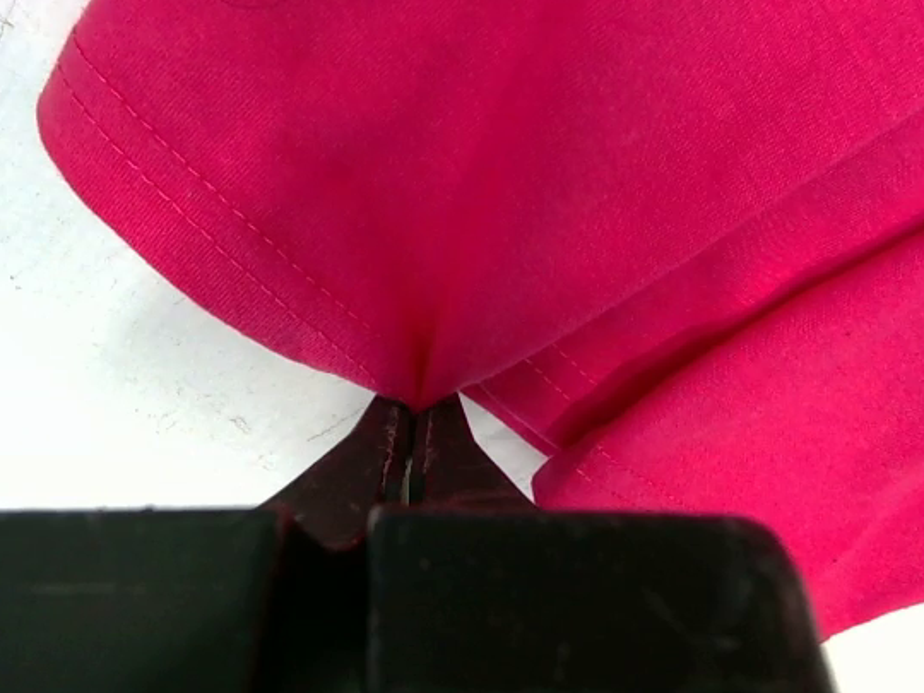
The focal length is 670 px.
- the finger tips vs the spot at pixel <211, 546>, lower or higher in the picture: higher
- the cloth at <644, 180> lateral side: right
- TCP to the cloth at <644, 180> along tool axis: 0.8 cm
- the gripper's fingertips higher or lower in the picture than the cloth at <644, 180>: lower
